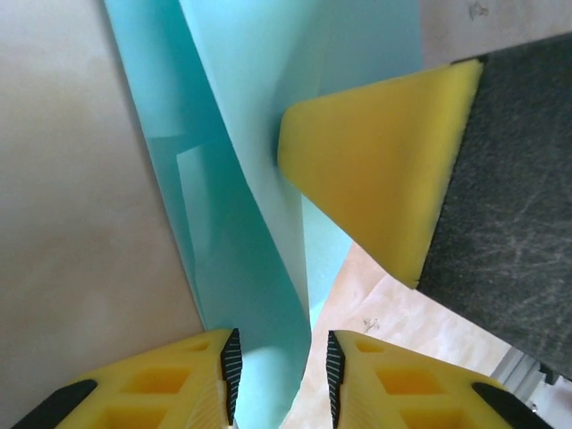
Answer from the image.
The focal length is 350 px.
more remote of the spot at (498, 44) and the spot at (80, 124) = spot at (498, 44)
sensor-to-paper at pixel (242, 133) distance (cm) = 8.1
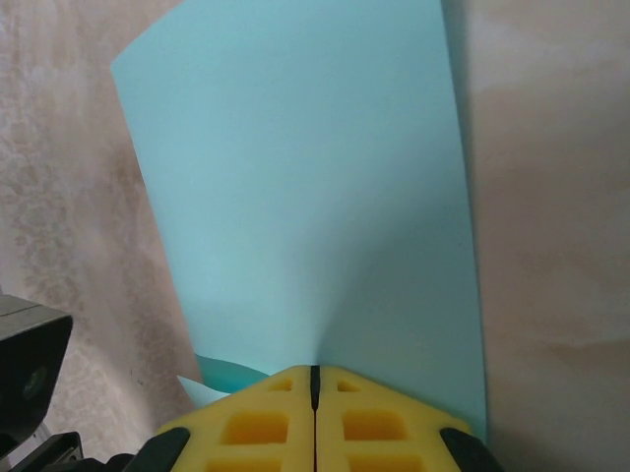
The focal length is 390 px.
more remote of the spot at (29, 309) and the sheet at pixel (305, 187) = spot at (29, 309)
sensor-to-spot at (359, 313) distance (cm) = 8.3
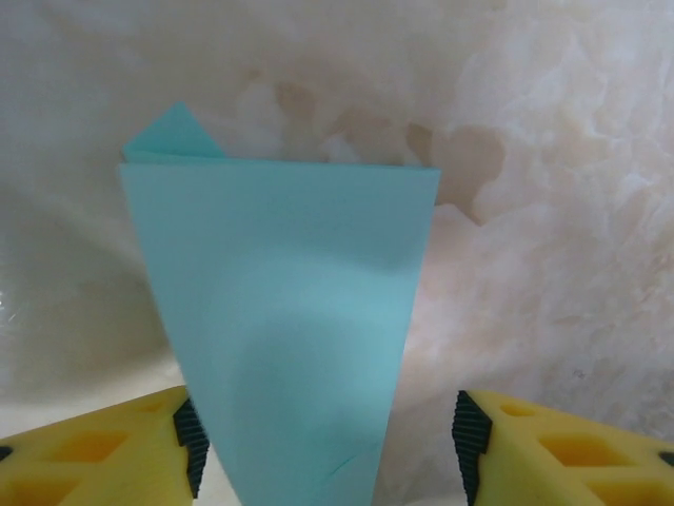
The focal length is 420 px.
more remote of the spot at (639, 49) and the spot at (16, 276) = spot at (639, 49)
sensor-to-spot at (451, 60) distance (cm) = 10.4
